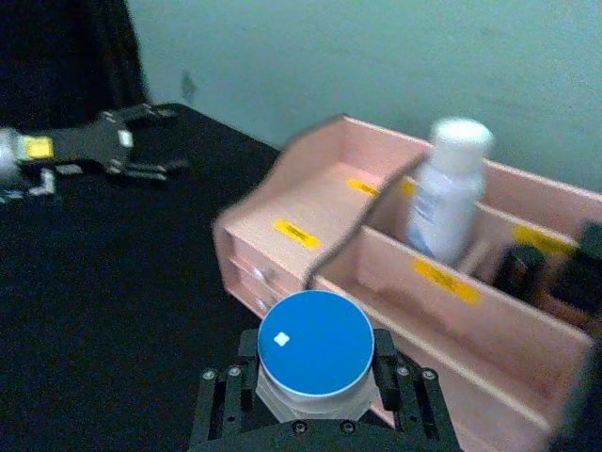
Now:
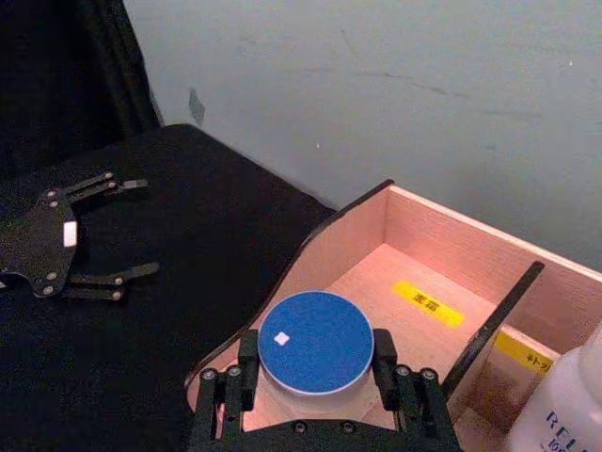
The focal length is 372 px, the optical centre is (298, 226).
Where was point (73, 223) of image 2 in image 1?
[127, 132]
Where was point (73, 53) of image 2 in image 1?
[79, 37]
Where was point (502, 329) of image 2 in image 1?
[404, 178]
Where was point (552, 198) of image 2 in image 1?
hidden
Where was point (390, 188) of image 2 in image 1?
[344, 117]
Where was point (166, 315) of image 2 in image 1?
[178, 226]
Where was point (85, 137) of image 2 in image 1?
[84, 114]
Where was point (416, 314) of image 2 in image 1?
[360, 194]
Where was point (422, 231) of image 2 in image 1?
[365, 145]
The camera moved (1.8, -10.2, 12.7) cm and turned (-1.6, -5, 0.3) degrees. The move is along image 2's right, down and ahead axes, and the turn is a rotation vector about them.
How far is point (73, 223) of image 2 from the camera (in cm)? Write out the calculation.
In image 1: (127, 132)
Lens distortion: small
With the camera's turn undone = (127, 132) rotated by (1.6, 5, -0.3) degrees = (163, 125)
Parallax in y = 125 - 223 = -98 px
Pixels from centre = 125 - 226 = -101 px
Depth = (focal length × move down - pixels from centre × move ahead) / parallax = (372 × (-10.2) - (-101) × 12.7) / (-98) = (-3794.4 - (-1282.7)) / (-98) = -2511.7 / (-98) = 25.6 cm
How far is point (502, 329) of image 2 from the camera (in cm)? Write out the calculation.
In image 1: (404, 178)
Lens distortion: small
With the camera's turn undone = (404, 178) rotated by (1.6, 5, -0.3) degrees = (440, 165)
Parallax in y = 165 - 329 = -164 px
Pixels from centre = 165 - 226 = -61 px
Depth = (focal length × move down - pixels from centre × move ahead) / parallax = (372 × (-10.2) - (-61) × 12.7) / (-164) = (-3794.4 - (-774.7)) / (-164) = -3019.7 / (-164) = 18.4 cm
